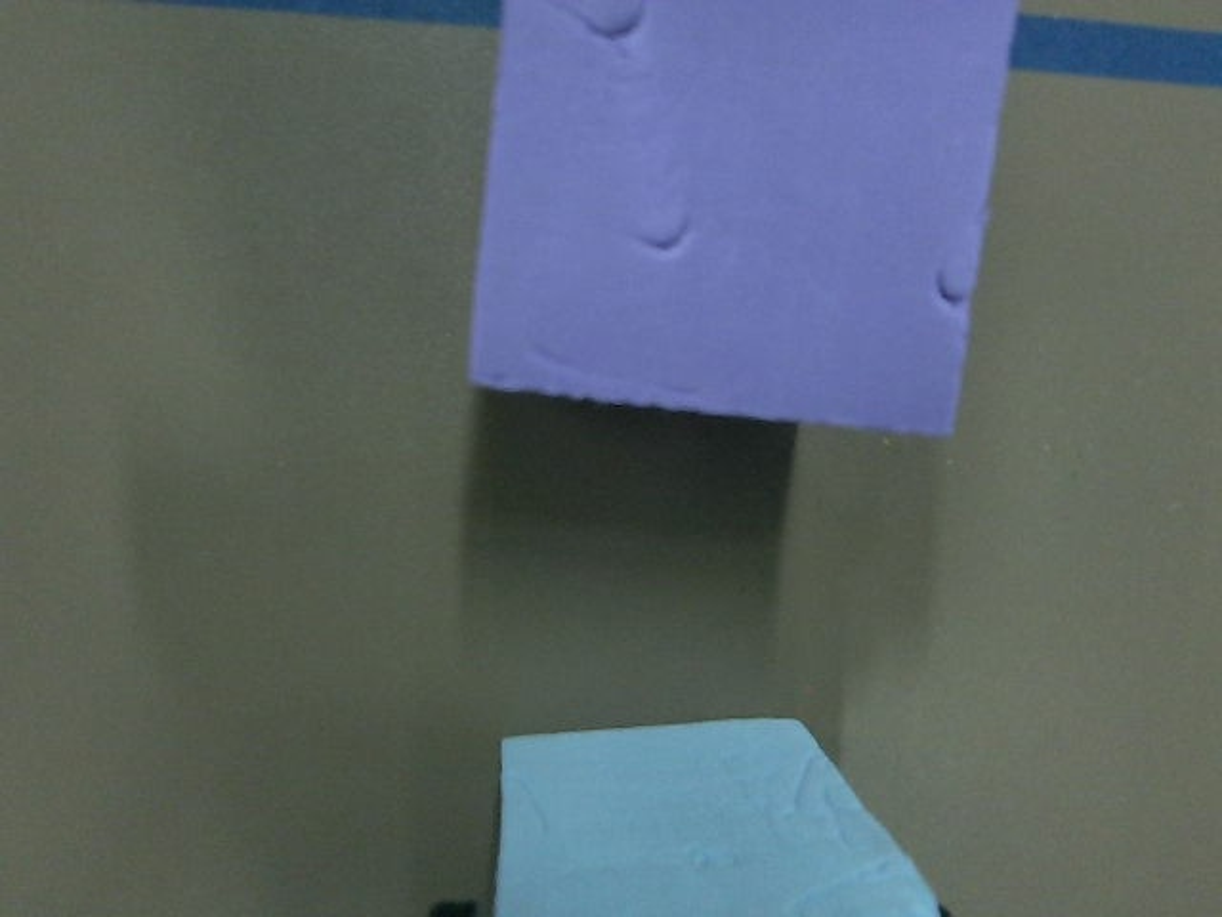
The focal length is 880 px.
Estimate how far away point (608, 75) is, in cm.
10.1
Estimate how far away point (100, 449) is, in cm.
15.7
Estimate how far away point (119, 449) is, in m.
0.158
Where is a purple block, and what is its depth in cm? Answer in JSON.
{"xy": [736, 209], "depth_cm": 10.5}
